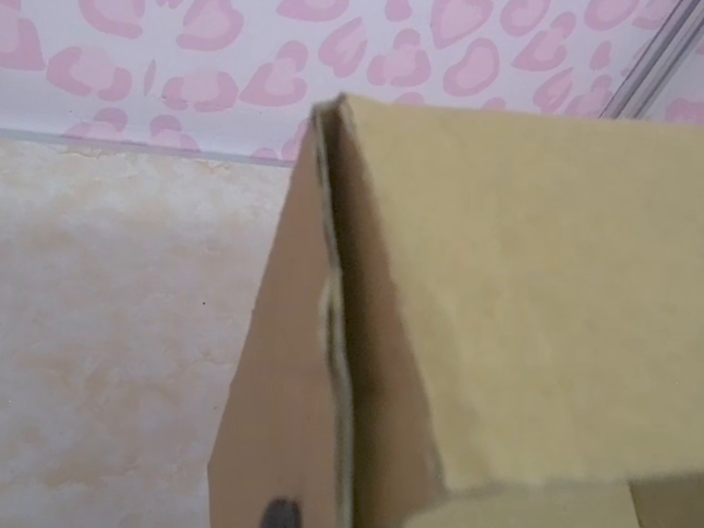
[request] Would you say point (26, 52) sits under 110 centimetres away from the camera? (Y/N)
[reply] Y
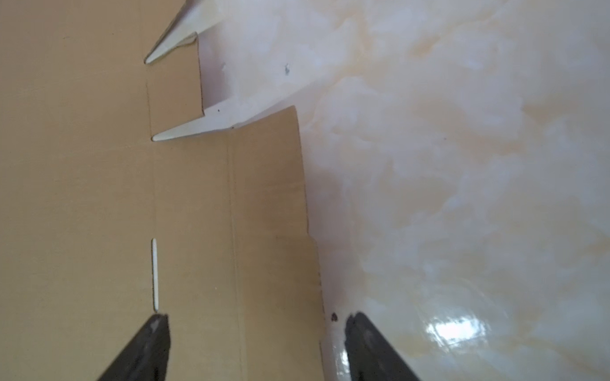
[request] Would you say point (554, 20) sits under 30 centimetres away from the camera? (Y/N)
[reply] Y
